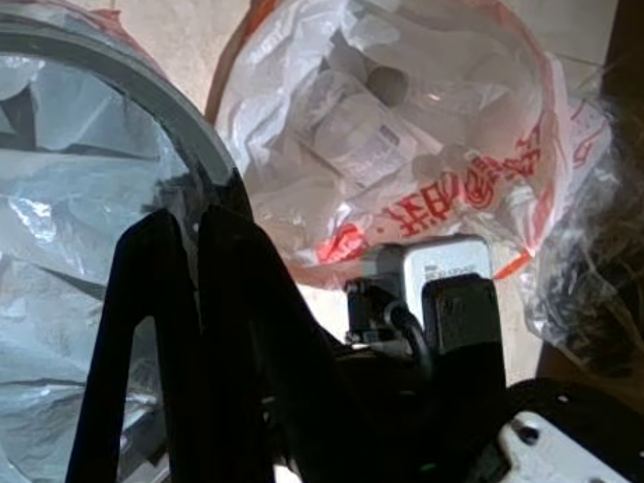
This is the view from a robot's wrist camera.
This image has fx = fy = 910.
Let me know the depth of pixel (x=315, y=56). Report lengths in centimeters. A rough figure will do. Pixel (x=315, y=56) sits about 75 centimeters away.
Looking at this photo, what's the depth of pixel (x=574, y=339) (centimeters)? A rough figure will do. Its depth is about 97 centimeters.
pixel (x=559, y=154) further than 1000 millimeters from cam no
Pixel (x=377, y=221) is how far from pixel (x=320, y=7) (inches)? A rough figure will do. 8 inches or so.
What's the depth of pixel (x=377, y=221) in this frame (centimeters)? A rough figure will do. That's 63 centimeters.
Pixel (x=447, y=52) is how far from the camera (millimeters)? Estimated at 674 millimeters.
